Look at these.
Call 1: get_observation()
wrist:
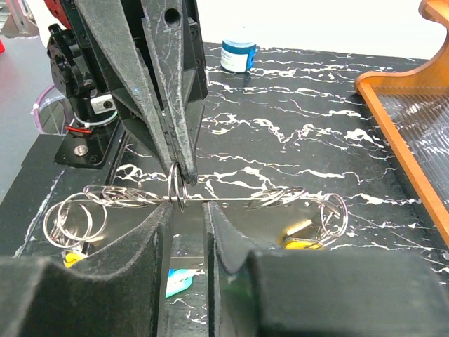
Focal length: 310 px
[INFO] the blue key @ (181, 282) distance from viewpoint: 31.2cm
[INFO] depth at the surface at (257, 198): 39.7cm
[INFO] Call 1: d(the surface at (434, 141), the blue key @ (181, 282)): 44.3cm
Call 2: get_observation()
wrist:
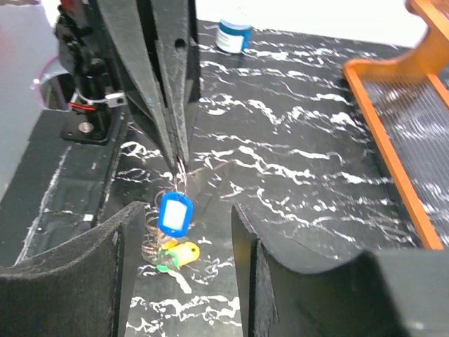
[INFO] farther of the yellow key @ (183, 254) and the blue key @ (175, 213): the yellow key
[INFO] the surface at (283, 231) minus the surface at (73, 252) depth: 31.7cm
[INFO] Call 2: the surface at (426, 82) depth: 61.9cm
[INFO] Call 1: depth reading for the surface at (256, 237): 35.5cm
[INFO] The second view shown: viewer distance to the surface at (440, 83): 60.9cm
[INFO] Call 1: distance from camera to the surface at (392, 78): 54.3cm
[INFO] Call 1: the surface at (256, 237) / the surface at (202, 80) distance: 21.5cm
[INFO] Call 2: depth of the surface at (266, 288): 8.7cm
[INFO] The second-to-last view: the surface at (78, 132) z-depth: 43.9cm
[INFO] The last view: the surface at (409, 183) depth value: 44.9cm
